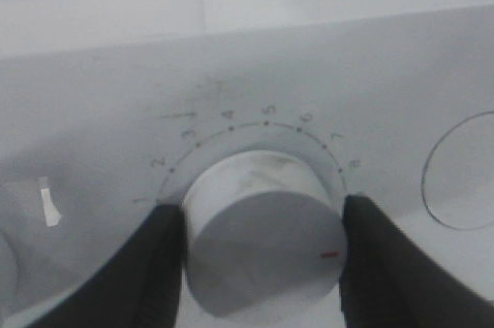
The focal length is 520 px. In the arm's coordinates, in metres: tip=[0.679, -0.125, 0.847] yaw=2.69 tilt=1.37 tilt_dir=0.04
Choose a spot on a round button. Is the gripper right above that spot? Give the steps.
Round button: pixel (481, 170)
Spot straight below the gripper: (253, 240)
Offset right in the picture: about -0.007 m (measured in the arm's xy plane; from this camera angle, the point appears right of the landing spot)
Offset up in the picture: about 0.000 m
Picture right, in the arm's axes = (cos(yaw), sin(yaw)) = (cos(2.69), sin(2.69)) = (-0.900, 0.436)
Picture up, in the arm's axes = (-sin(yaw), cos(yaw)) = (-0.436, -0.900)
Move = offset right * picture right + offset up * picture up = -0.007 * (-0.900, 0.436) + 0.000 * (-0.436, -0.900) = (0.006, -0.003) m
Target = tip + move = (0.679, -0.125) + (0.006, -0.003) = (0.685, -0.128) m
Distance to move = sqrt(0.006^2 + (-0.003)^2) = 0.007 m
Lined up (within 0.02 m)? 0.007 < 0.02, so yes
